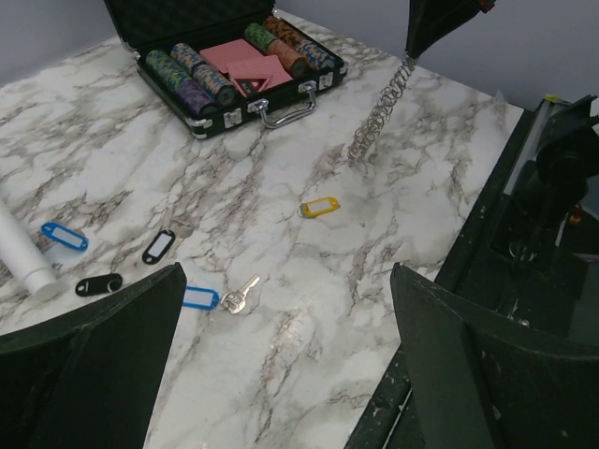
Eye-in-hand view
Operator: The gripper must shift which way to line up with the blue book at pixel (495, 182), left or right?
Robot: no blue book visible
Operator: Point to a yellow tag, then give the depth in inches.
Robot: (320, 206), 18.9 inches
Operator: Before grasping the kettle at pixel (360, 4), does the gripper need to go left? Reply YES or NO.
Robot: can't see any kettle
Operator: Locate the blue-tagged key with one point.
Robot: (201, 297)
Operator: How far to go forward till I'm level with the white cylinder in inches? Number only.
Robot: 5.3
